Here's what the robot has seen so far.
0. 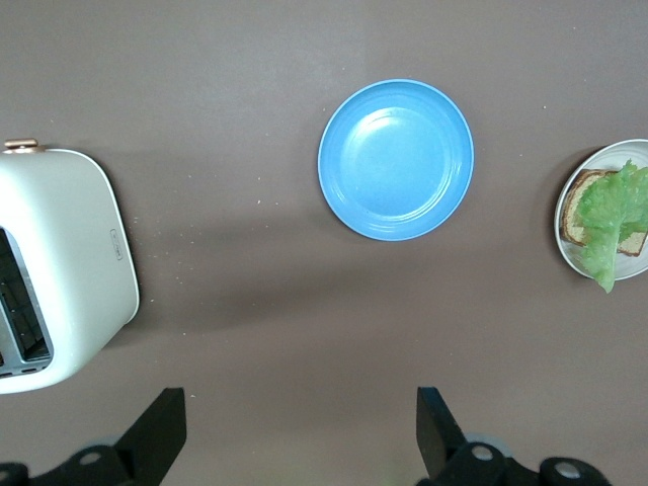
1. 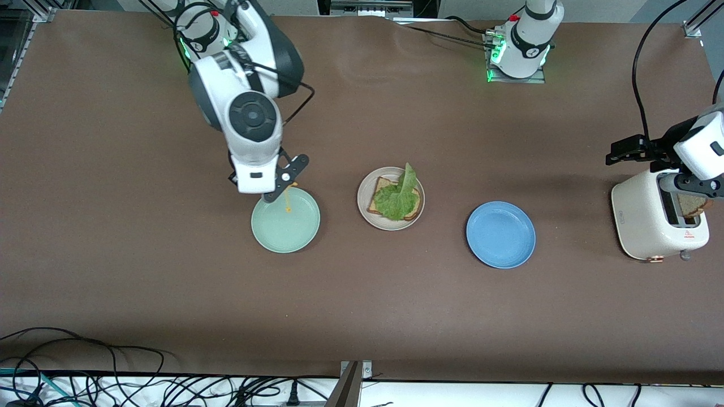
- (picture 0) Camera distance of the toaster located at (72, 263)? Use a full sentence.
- The z-distance from the camera to the toaster located at (72, 263) is 37.1 centimeters.
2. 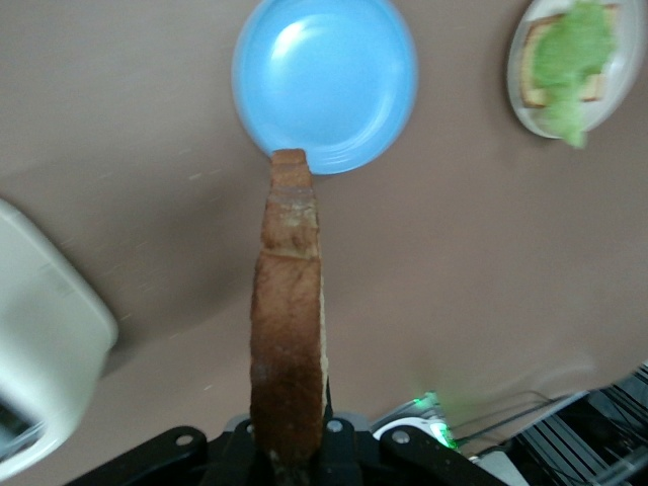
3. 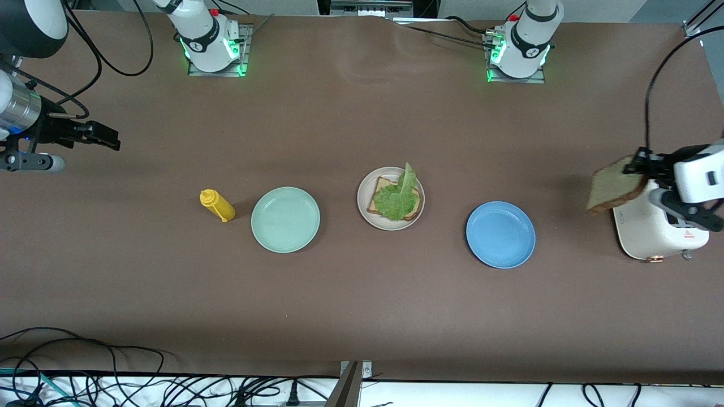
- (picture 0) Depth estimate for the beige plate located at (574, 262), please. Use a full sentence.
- The beige plate located at (574, 262) sits 54.7 centimeters from the camera.
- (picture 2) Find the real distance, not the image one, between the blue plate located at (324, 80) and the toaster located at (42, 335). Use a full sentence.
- The distance from the blue plate located at (324, 80) to the toaster located at (42, 335) is 37.3 centimeters.
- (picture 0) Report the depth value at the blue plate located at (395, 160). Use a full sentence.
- Seen from the camera, the blue plate located at (395, 160) lies at a depth of 50.2 centimeters.
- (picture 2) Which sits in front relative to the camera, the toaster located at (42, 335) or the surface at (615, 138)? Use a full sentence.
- In the comparison between the toaster located at (42, 335) and the surface at (615, 138), the closer to the camera is the toaster located at (42, 335).
